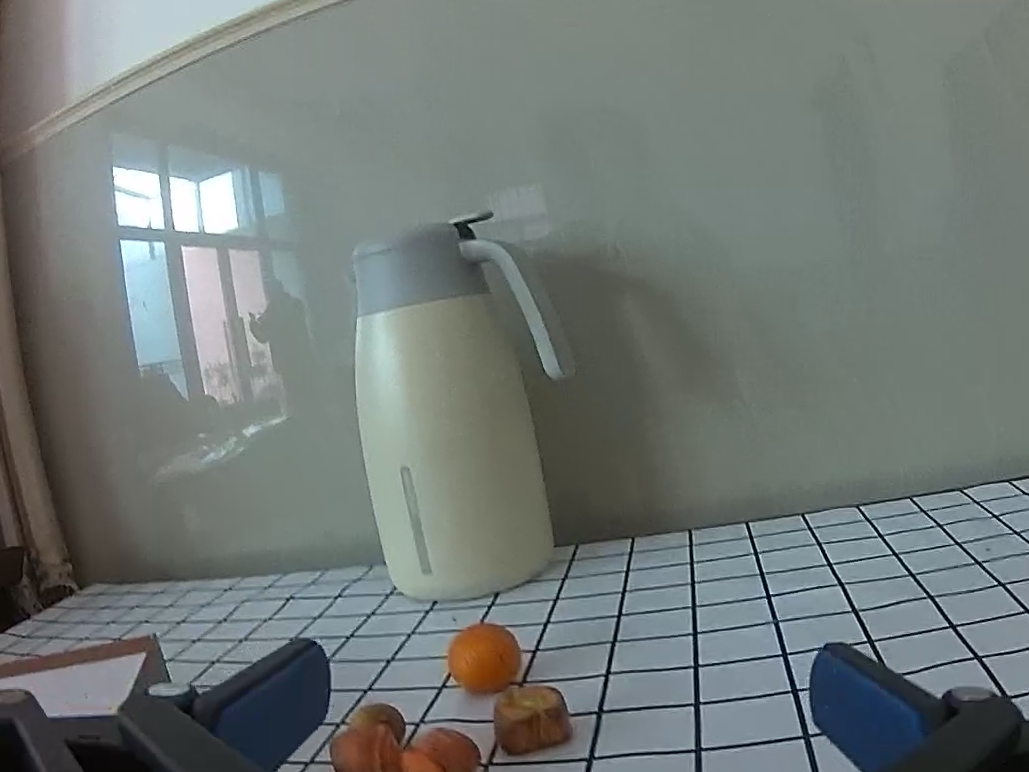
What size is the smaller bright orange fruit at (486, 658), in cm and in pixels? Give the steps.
True size ≈ 3.9 cm
Edge pixels: (447, 658), (521, 658)
Size in the image = 521 - 447 = 74 px
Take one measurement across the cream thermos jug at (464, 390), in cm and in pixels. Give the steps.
True size ≈ 26.5 cm
Edge pixels: (446, 224), (487, 593)
Size in the image = sqrt((487 - 446)^2 + (593 - 224)^2) = 371 px
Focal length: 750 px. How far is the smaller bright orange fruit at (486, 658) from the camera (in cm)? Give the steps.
Distance from the camera = focal length * true size / size in the image = 750 * 3.9 / 74 = 39.5 cm
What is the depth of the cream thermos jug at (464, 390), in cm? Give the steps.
Distance from the camera = focal length * true size / size in the image = 750 * 26.5 / 371 = 53.6 cm
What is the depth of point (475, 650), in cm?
38.0
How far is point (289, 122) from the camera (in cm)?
62.2
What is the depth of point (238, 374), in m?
0.68
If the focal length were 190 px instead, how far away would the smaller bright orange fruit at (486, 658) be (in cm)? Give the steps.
Distance from the camera = focal length * true size / size in the image = 190 * 3.9 / 74 = 10.0 cm
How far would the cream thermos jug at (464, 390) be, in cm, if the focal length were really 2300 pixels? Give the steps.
Distance from the camera = focal length * true size / size in the image = 2300 * 26.5 / 371 = 164.3 cm
